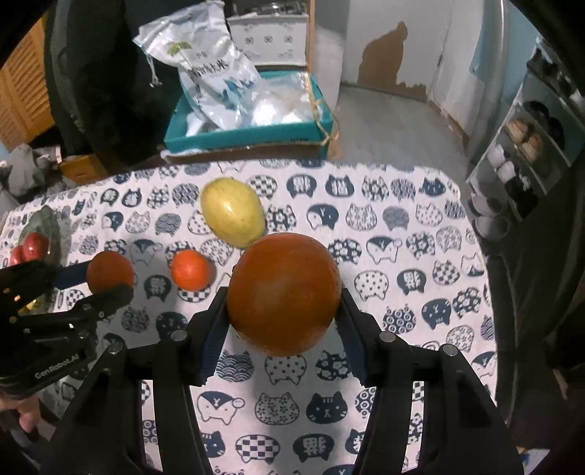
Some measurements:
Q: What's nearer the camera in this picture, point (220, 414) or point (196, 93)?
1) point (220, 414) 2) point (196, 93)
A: 1
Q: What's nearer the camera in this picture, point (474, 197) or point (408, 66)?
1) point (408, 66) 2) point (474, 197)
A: 2
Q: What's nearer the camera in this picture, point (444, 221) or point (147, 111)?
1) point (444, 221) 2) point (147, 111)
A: 1
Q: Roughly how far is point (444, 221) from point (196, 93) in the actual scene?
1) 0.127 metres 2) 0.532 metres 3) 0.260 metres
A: 2
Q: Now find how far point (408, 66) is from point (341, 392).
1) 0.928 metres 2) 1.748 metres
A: 2
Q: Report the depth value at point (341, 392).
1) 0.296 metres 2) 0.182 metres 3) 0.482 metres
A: 2
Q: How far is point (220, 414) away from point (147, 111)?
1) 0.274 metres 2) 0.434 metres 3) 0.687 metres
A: 3
